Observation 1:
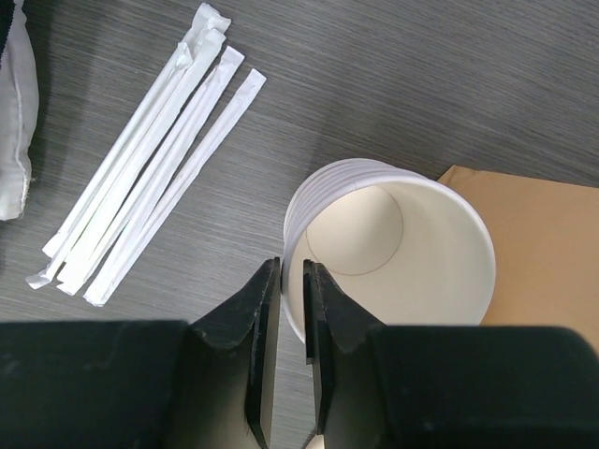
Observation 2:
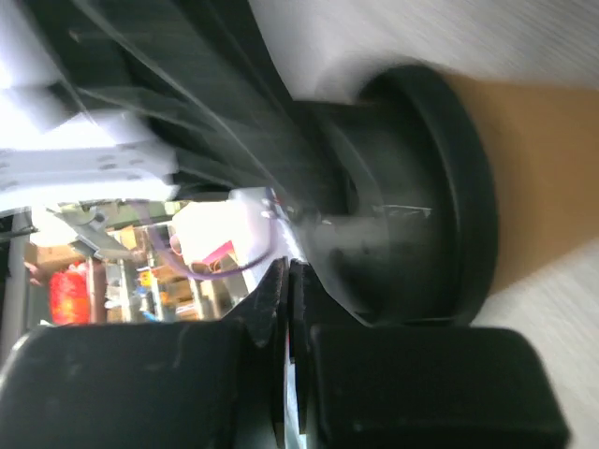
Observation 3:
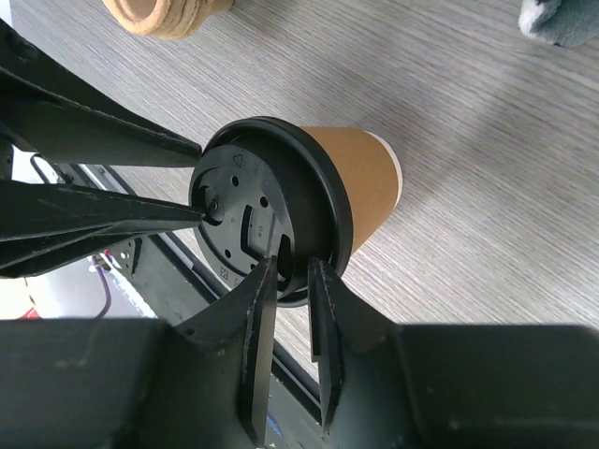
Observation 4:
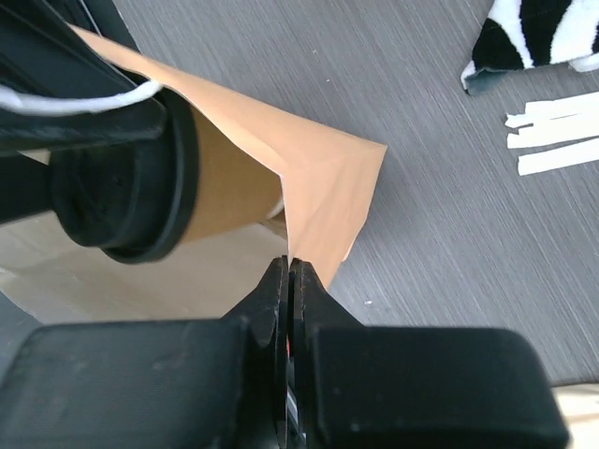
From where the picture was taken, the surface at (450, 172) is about thirty-nine centimetres away.
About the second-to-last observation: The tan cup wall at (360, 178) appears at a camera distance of seventeen centimetres.
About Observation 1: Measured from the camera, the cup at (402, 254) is twenty-one centimetres away.
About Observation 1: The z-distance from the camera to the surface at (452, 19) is twenty-eight centimetres.
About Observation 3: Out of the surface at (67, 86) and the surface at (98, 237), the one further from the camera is the surface at (98, 237).
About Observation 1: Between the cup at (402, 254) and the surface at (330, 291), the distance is twelve centimetres.
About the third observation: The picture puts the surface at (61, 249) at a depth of fifteen centimetres.
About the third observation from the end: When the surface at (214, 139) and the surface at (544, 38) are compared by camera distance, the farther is the surface at (544, 38).
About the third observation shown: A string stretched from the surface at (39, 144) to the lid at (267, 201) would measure nine centimetres.
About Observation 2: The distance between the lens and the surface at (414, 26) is twenty-one centimetres.
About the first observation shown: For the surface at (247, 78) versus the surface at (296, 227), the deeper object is the surface at (247, 78).
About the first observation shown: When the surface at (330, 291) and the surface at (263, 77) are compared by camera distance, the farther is the surface at (263, 77).
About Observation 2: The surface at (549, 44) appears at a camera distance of fourteen centimetres.
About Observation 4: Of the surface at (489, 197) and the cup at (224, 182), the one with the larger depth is the surface at (489, 197).
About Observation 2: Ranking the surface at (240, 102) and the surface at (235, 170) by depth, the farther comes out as the surface at (235, 170).
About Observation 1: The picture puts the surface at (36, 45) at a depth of twenty-seven centimetres.
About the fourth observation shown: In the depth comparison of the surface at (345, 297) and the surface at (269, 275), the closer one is the surface at (269, 275).
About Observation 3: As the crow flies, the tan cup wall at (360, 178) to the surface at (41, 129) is thirteen centimetres.
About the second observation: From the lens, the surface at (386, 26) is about twenty-three centimetres away.
